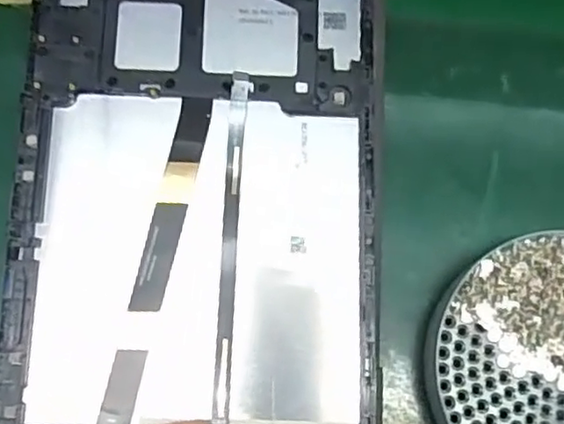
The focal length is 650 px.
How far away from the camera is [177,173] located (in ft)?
0.909

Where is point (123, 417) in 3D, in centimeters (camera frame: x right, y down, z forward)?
(-6.2, 8.1, 25.6)

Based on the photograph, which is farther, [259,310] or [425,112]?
[425,112]

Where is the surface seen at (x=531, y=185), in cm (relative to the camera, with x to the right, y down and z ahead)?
(11.5, -1.2, 29.9)

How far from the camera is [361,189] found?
279mm

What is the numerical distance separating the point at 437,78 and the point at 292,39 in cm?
7.2

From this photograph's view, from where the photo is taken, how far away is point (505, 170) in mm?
300

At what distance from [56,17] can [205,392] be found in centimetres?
17.1

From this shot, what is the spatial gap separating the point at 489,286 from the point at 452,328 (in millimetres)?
24

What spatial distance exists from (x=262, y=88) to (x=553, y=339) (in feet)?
0.537

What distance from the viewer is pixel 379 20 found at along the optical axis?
300 millimetres

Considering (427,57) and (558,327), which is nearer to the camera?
(558,327)

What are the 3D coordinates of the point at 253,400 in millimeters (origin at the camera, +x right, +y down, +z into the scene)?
(-11, 75, 258)

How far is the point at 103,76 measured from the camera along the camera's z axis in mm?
285

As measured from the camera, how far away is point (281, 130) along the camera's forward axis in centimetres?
28.4

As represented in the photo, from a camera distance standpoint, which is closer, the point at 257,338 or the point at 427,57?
the point at 257,338

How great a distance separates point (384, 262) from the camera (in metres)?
0.287

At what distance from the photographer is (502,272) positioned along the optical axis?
0.274 meters

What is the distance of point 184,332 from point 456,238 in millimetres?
127

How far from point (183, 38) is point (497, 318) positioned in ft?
0.595

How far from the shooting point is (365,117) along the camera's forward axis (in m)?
0.284
